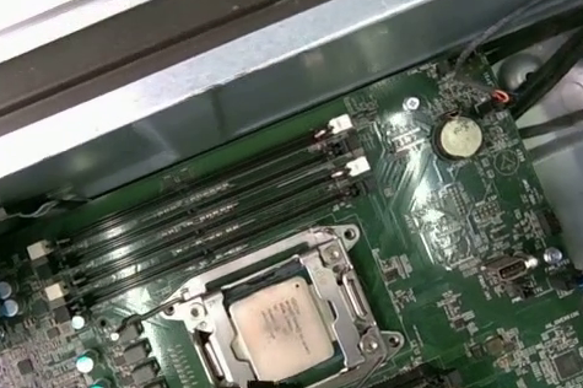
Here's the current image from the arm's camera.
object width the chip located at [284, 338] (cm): 3.9
